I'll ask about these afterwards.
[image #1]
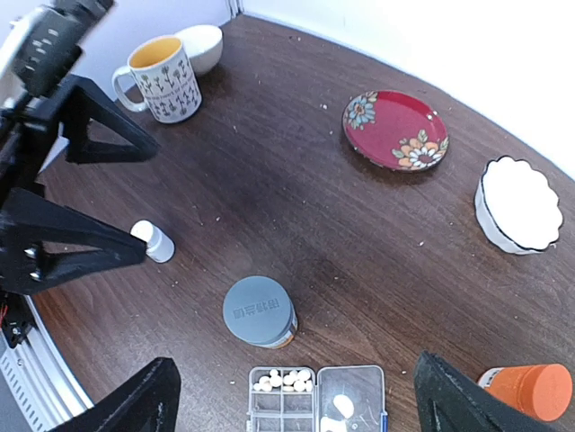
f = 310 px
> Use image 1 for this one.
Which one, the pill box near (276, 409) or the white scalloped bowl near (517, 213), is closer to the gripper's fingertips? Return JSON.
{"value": "pill box"}
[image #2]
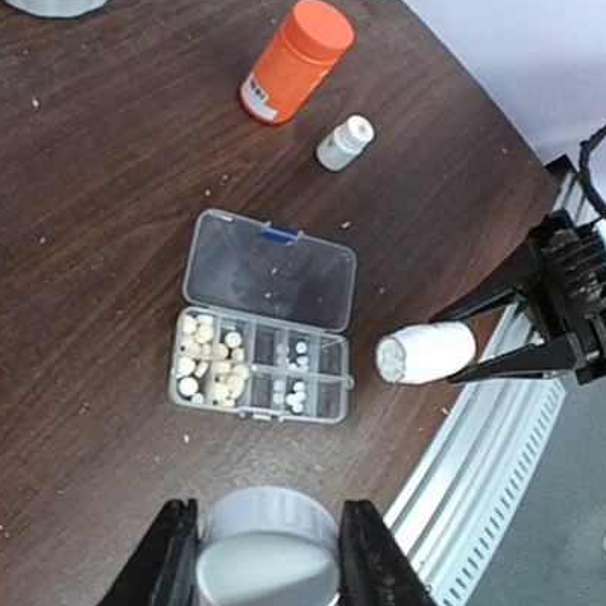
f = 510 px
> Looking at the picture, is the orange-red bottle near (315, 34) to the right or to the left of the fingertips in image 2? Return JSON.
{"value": "right"}
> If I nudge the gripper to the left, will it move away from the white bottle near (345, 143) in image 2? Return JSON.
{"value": true}
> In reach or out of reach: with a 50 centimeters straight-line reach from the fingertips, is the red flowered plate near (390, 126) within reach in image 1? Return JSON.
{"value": true}
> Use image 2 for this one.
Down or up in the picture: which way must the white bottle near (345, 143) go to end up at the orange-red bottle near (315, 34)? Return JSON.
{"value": "up"}
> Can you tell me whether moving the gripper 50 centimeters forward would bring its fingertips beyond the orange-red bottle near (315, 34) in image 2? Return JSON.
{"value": true}
